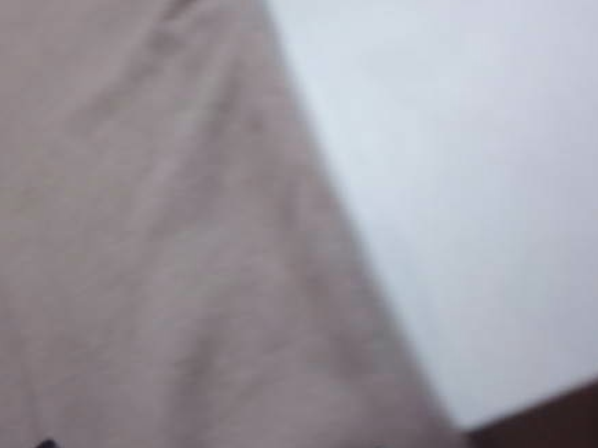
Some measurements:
Tell me how far into the scene the spot at (103, 7) sits, measured from the camera. In millimetres, please. Return JSON. -> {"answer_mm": 220}
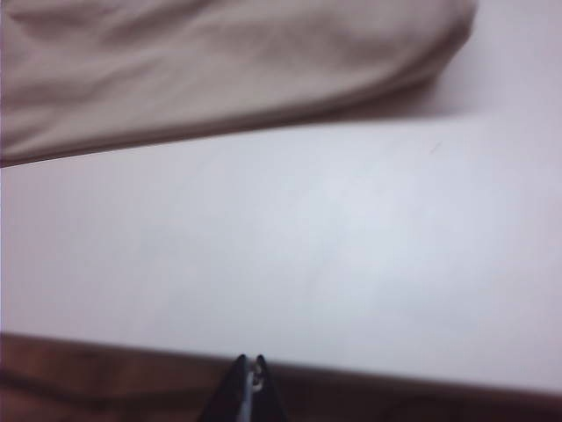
Tell me how far into the scene the spot at (544, 59) sits, measured from the camera. In millimetres, please. Return JSON. -> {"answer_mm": 258}
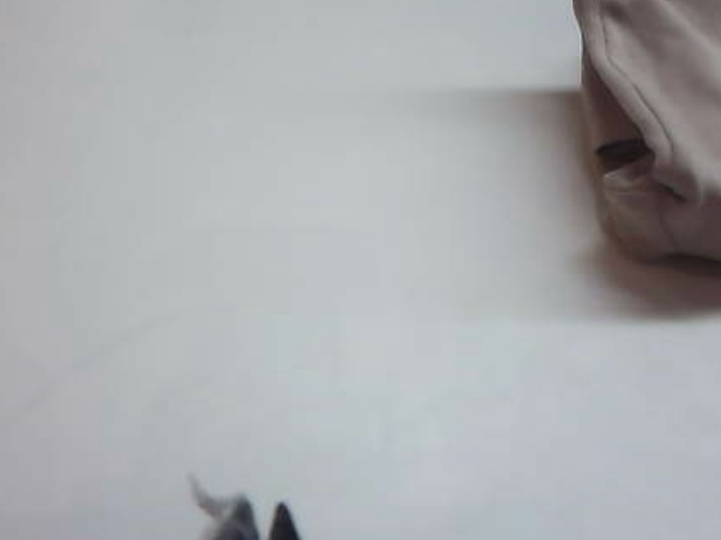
Tell me how far into the scene the spot at (648, 167) sits, measured from the camera. In millimetres, please. Return JSON. -> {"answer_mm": 316}
